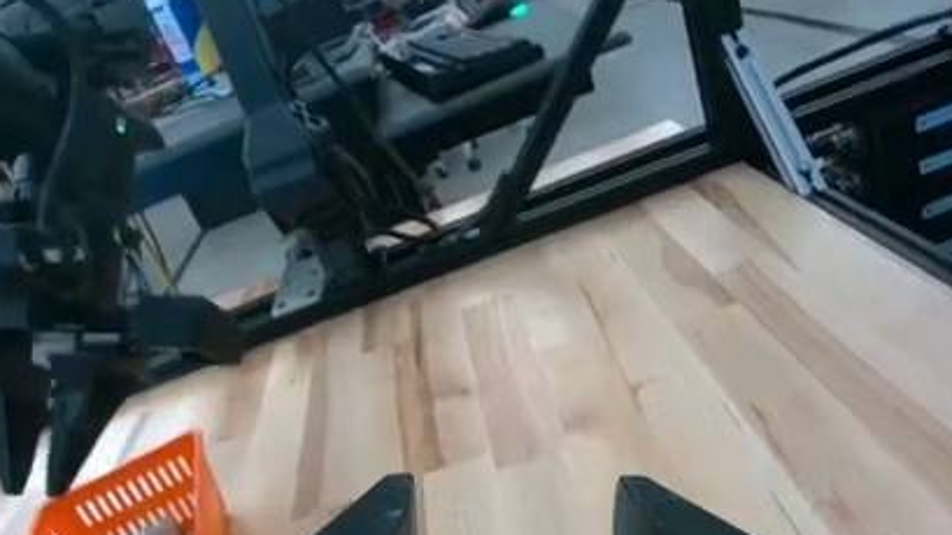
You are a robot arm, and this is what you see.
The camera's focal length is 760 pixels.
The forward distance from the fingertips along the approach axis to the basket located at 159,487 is 0.332 metres.
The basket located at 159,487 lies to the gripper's left.
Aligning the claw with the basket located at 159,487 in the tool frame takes 0.197 metres to the left and 0.176 metres down.
